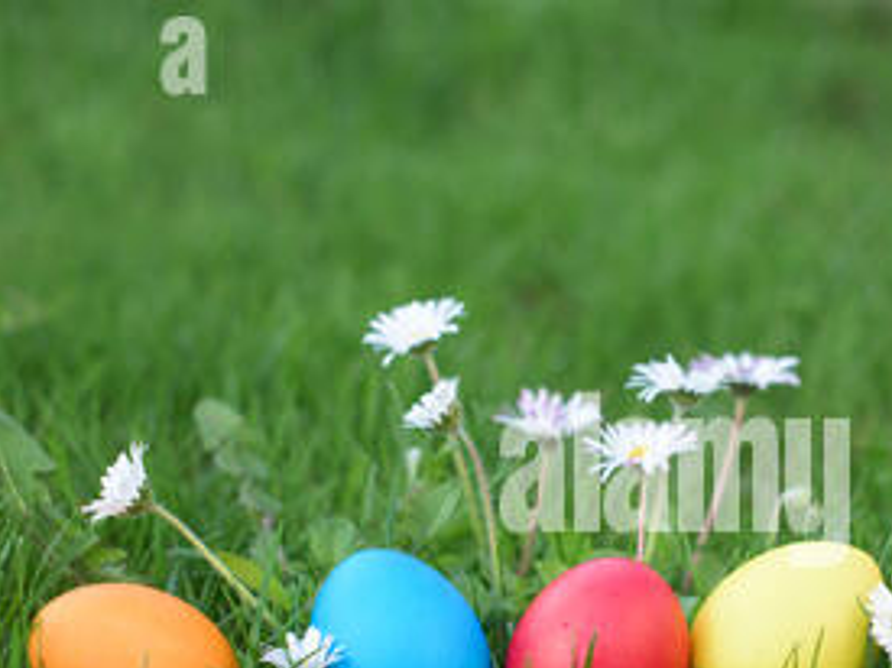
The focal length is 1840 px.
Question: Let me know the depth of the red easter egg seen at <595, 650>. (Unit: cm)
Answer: 46.1

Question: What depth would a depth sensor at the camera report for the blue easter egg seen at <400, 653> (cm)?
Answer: 45.8

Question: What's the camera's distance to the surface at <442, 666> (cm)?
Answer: 46.2

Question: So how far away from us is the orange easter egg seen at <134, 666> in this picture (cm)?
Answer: 45.6

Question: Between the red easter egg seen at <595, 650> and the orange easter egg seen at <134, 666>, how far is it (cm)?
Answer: 11.4

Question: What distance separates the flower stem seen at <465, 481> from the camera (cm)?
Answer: 50.8

